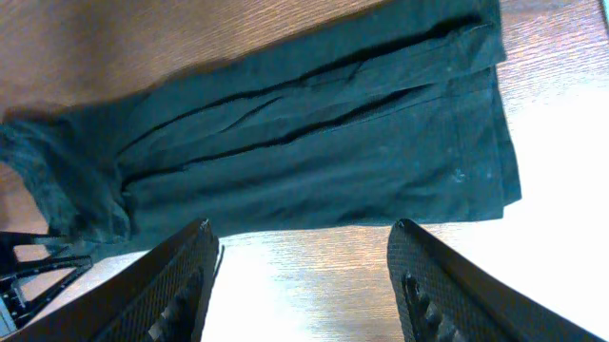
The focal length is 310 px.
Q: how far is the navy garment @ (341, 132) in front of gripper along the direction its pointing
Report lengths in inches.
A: 7.0 in.
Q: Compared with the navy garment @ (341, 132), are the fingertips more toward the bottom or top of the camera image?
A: The fingertips are closer to the bottom edge than the navy garment @ (341, 132).
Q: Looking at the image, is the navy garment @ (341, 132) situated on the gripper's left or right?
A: Right, that's it.
